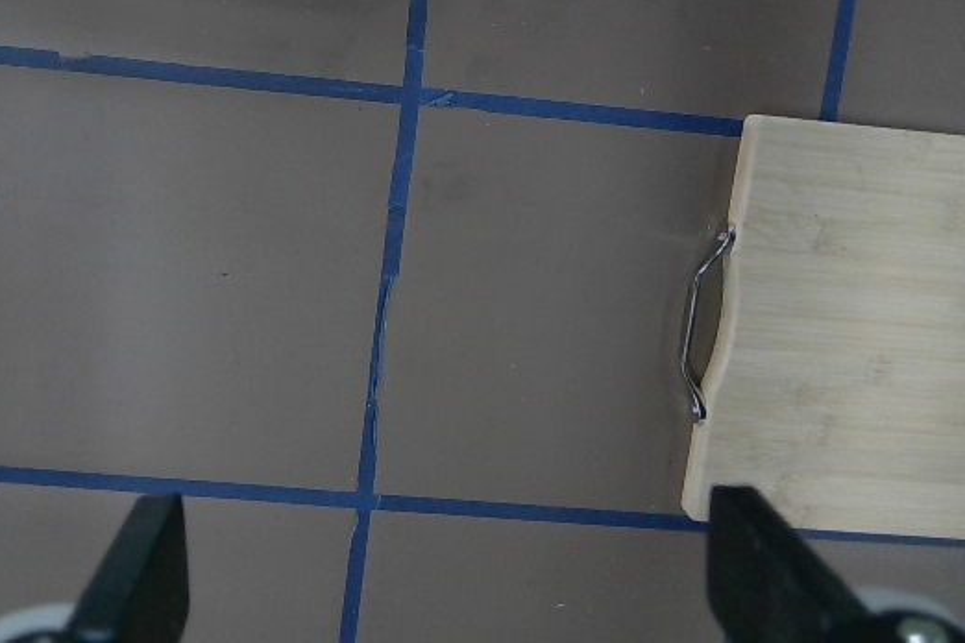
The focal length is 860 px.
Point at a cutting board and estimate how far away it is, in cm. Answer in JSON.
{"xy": [836, 376], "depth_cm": 48.7}
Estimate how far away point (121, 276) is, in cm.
47.4
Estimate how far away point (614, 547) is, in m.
0.514
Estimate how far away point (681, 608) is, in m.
0.521
